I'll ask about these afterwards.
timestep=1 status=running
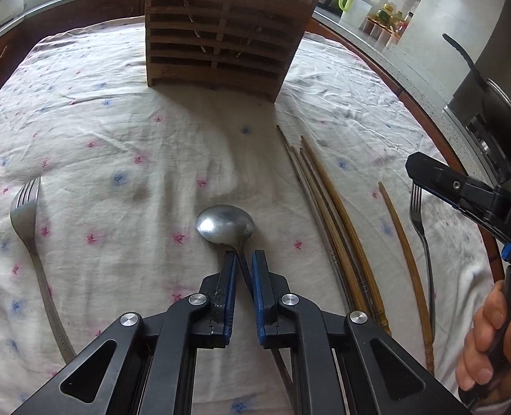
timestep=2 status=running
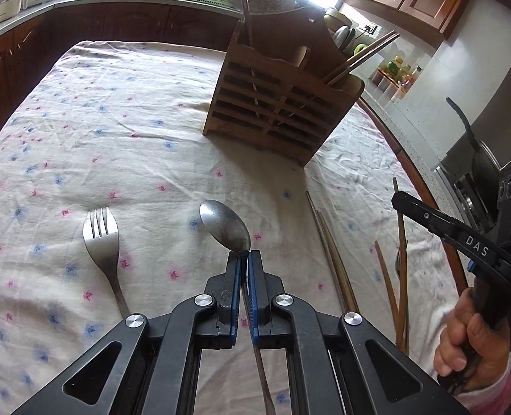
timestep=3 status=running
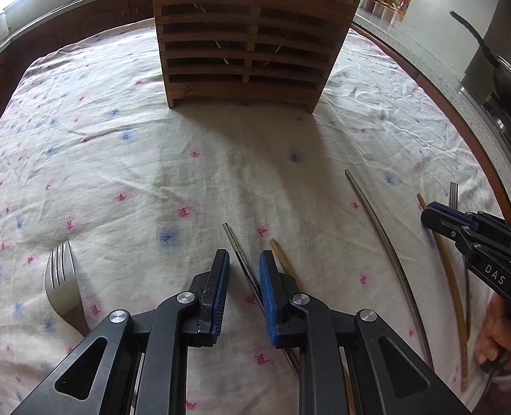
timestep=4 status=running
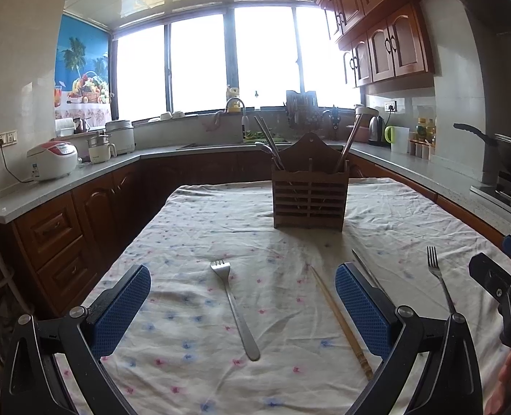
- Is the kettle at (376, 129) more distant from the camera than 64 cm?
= Yes
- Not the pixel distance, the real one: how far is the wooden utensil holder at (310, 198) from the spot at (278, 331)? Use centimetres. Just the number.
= 26.1
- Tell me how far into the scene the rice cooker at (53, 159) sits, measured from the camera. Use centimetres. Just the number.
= 78.9
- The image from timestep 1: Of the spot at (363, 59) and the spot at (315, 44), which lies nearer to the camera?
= spot at (315, 44)
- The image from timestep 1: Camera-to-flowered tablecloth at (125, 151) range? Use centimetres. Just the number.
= 14.2
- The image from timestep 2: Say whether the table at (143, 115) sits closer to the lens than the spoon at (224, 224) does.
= No
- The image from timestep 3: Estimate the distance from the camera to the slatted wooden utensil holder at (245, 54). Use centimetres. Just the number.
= 14.1
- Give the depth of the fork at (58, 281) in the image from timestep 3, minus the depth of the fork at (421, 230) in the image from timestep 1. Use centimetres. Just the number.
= -10.4
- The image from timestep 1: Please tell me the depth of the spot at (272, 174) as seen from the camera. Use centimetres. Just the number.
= 16.9
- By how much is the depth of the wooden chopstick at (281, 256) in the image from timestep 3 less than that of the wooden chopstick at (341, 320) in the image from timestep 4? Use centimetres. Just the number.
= 8.7
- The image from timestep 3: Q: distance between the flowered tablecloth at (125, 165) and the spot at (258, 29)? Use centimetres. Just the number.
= 14.0
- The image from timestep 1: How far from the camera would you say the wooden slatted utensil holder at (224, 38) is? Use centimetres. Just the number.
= 15.8
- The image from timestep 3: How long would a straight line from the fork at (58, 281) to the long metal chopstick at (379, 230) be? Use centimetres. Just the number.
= 22.2
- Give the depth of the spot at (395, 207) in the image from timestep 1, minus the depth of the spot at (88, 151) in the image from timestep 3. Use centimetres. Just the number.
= 5.6
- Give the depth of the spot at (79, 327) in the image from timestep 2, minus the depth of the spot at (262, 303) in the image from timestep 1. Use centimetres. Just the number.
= 2.3
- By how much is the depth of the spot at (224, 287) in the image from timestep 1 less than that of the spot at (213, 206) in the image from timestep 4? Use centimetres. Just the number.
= 48.0
